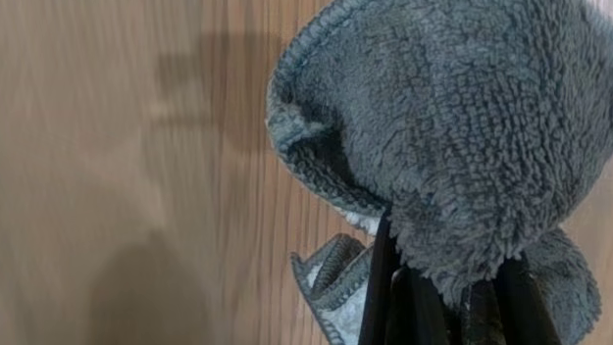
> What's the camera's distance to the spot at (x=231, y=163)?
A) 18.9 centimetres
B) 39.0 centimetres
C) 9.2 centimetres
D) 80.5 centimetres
B)
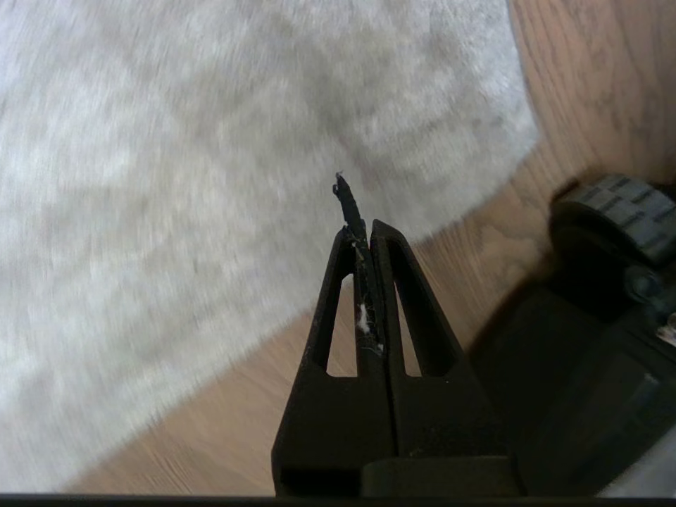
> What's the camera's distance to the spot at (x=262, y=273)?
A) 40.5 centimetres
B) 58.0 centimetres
A)
